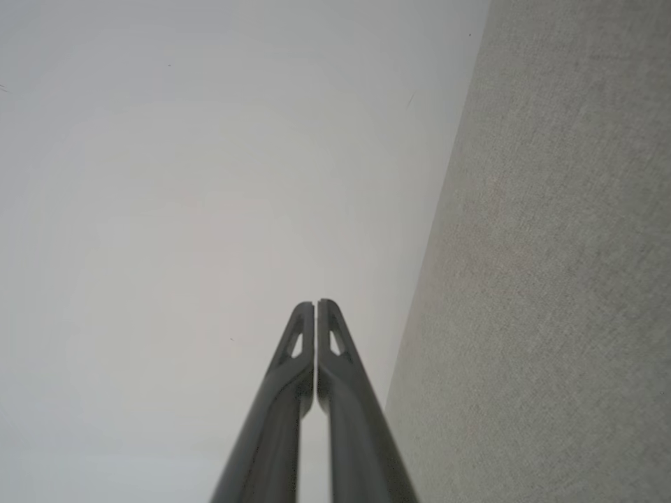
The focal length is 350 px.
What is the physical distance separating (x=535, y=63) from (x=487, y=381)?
0.222m

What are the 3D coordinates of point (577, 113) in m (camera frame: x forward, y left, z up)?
(0.188, -0.128, 0.073)

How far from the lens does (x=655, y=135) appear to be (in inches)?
5.75

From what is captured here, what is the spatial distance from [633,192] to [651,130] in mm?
26

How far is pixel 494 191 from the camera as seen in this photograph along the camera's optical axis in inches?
10.53

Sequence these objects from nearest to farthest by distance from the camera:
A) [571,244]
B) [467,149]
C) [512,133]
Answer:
1. [571,244]
2. [512,133]
3. [467,149]

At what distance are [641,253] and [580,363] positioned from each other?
0.209ft

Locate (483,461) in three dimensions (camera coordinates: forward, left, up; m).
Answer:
(0.268, -0.112, -0.160)

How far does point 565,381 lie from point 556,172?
115 millimetres

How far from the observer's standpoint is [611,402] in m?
0.165

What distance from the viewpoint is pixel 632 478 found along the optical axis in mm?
153

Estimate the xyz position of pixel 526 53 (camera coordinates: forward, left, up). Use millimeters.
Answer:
(239, -129, 134)

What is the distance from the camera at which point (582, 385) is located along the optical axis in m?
0.181

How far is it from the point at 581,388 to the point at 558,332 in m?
0.030

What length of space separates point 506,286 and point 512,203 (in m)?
0.057

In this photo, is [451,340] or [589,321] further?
[451,340]

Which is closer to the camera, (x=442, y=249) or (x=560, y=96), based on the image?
(x=560, y=96)

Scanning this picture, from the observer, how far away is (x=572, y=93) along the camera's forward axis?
0.634 feet

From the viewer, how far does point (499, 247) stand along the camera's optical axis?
0.843 feet

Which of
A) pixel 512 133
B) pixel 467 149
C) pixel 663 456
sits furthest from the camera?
pixel 467 149

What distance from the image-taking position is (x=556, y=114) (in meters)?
0.205

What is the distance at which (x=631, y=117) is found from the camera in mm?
157

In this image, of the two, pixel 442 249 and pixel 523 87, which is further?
pixel 442 249
